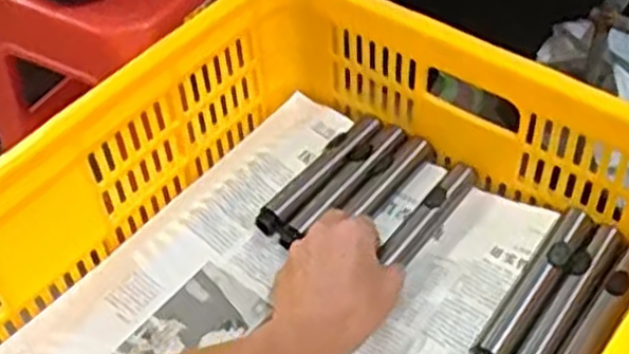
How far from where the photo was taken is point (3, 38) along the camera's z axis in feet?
3.387

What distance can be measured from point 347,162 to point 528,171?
0.156 m

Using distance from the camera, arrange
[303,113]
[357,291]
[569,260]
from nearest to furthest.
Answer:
1. [357,291]
2. [569,260]
3. [303,113]

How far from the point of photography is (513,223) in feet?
2.285

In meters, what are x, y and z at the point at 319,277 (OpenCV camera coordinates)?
(0.004, 0.068, 0.573)

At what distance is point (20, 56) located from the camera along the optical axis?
104.7cm

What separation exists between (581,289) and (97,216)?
0.384m

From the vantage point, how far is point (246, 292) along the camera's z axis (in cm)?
67.6

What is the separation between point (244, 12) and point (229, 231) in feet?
0.615

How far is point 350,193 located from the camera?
718 mm

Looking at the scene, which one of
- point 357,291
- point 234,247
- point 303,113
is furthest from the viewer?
point 303,113

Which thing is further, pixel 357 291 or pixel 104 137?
pixel 104 137

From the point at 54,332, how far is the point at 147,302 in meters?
0.072

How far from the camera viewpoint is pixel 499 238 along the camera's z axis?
69.0cm

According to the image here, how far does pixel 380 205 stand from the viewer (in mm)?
721

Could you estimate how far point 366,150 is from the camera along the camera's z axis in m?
0.741

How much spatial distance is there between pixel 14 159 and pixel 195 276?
6.74 inches

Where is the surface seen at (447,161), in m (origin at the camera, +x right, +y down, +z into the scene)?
(0.119, -0.014, 0.743)

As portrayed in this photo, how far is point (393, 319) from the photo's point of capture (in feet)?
2.128

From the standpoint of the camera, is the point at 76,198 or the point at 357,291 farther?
the point at 76,198

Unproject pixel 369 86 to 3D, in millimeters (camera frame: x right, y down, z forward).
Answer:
(50, -82, 756)

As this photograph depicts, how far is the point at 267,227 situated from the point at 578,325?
0.860ft

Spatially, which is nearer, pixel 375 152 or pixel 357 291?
pixel 357 291
